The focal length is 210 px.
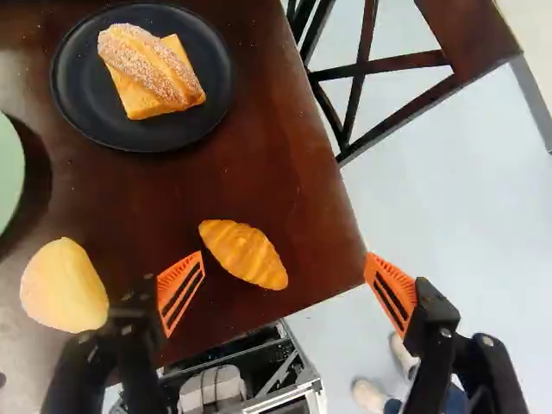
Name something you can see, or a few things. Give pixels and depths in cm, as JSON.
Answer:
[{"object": "yellow slice", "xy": [142, 104], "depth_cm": 28.2}, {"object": "croissant", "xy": [242, 254], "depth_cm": 25.7}, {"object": "sugared roll", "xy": [147, 59], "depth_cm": 23.5}, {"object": "black plate", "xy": [86, 111], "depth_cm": 27.6}]

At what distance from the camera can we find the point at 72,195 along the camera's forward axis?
0.880ft

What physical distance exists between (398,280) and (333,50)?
163.5 cm

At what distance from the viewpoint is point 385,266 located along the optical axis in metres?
0.152

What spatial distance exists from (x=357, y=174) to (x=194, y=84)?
1.088 m

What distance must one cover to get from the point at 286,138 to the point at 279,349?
723 millimetres

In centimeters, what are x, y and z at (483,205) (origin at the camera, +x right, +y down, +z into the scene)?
(136.2, -6.1, 137.3)

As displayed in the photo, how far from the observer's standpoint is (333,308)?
112.3 centimetres

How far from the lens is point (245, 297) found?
29.2 cm

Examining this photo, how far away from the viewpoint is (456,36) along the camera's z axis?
12.98 inches

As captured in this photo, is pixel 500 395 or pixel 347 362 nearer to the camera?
pixel 500 395

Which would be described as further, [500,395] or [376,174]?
[376,174]

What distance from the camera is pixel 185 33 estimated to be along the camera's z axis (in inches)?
12.73

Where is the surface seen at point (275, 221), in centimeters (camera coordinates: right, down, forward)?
(-1.3, 1.0, 31.6)

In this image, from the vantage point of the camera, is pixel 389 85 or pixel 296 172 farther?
pixel 389 85

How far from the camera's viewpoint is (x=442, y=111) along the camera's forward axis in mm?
1404

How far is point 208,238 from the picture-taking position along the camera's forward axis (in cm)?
26.9

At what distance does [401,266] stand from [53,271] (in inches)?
54.21
